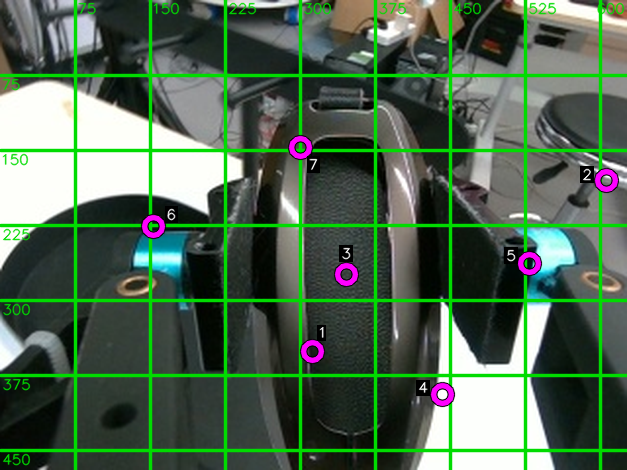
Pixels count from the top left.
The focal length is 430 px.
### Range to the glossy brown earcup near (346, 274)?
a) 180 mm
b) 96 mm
b

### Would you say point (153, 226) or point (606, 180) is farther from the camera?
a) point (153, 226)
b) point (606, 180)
b

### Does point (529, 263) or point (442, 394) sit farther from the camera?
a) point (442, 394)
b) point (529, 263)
a

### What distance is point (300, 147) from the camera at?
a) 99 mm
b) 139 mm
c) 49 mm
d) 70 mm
a

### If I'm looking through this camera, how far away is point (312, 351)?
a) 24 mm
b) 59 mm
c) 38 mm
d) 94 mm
d

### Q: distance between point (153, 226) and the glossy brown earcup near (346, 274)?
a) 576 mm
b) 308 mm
b

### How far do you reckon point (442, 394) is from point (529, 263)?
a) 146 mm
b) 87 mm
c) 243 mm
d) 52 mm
c

